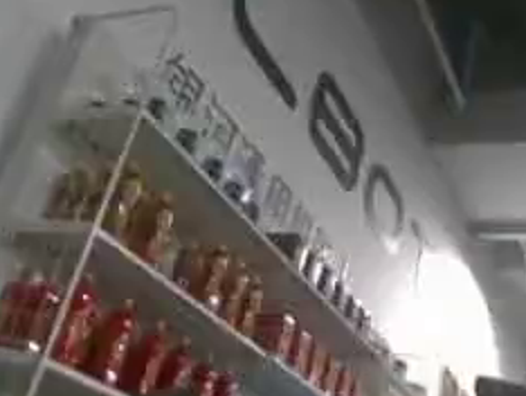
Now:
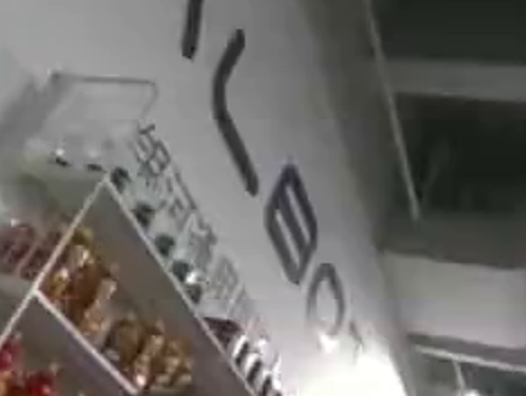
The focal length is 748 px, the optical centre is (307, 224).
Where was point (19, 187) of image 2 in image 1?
[63, 135]
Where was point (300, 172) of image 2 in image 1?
[335, 77]
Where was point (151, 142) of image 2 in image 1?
[182, 72]
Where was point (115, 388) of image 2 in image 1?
[192, 312]
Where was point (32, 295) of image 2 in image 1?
[95, 235]
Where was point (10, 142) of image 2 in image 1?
[46, 93]
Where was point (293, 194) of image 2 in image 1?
[332, 101]
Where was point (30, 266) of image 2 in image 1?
[88, 208]
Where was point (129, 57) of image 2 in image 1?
out of view
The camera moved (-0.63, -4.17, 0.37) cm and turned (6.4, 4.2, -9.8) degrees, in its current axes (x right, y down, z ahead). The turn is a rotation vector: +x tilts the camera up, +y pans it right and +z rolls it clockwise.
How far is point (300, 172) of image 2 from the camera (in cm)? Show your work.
Match in image 1: (335, 77)
Lens distortion: small
Without the rotation = (335, 77) rotated by (-6.4, -4.2, 9.8) degrees = (298, 164)
Disparity in y = 164 - 172 = -8 px, too small to triangulate
Depth by eye: about 382.1 cm
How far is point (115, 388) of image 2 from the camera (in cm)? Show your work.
Match in image 1: (192, 312)
Lens distortion: small
Without the rotation = (192, 312) rotated by (-6.4, -4.2, 9.8) degrees = (112, 373)
Disparity in y = 373 - 388 = -15 px
Pixels from centre = 373 - 224 = 149 px
Depth = (focal length * move down - pixels from centre * move ahead) / disparity = (748 * (-4.17) - 149 * 0.37) / (-15) = (-3119.16 - 55.13) / (-15) = -3174.29 / (-15) = 211.6 cm
